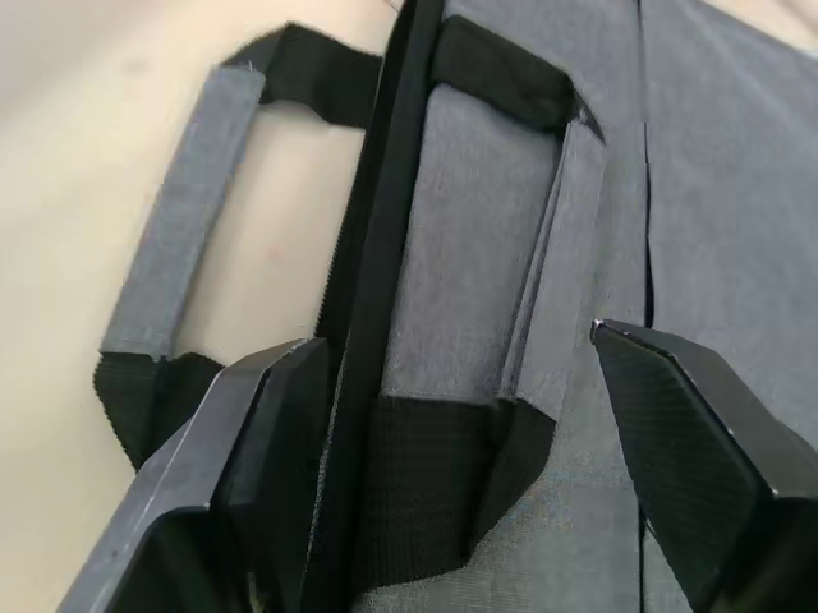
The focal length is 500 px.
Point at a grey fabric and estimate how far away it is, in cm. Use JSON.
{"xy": [143, 325], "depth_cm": 11.3}
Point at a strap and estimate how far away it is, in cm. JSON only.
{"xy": [148, 392], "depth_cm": 10.8}
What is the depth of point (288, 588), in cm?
6.6
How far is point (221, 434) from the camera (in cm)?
6.3
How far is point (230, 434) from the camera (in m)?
0.063
